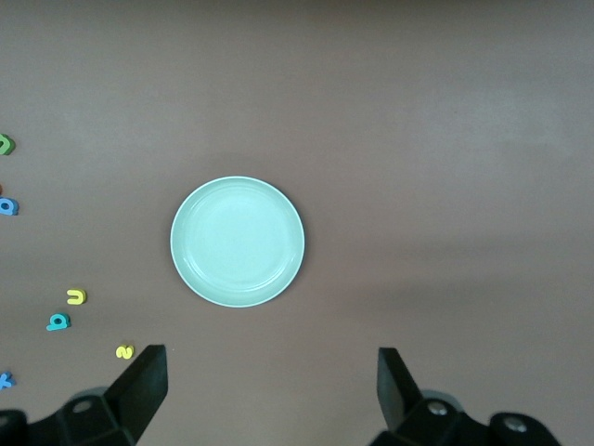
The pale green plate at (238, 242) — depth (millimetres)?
Approximately 555 millimetres
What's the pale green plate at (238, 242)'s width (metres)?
Approximately 0.200 metres
